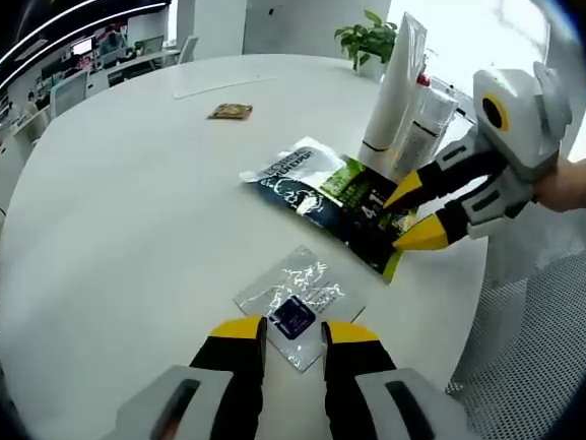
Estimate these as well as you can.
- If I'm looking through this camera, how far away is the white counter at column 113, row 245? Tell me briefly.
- 0.134 m.
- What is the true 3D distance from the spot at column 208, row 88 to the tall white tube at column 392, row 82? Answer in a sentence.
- I'd say 0.406 m.
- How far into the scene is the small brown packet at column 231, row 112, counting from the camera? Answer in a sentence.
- That's 0.303 m.
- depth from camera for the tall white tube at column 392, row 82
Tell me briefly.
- Depth: 0.159 m.
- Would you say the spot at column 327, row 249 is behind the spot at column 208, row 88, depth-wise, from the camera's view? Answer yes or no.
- No
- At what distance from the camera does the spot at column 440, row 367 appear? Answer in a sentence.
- It's 0.106 m away.
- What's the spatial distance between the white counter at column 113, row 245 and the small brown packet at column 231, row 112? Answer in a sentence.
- They're about 0.262 m apart.
